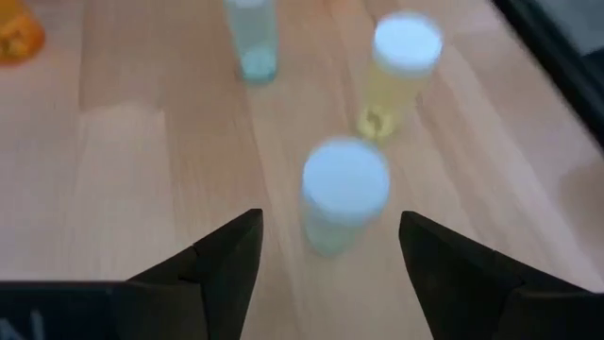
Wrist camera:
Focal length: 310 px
**Question:** To move the orange bin at column 22, row 31 closer to the middle of the picture, which way would it have to go, right or left?
**Answer:** right

**Question:** If a grasp were aimed at the exact centre of this view, on which side of the gripper would the orange bin at column 22, row 31 be, left or right?
**Answer:** left

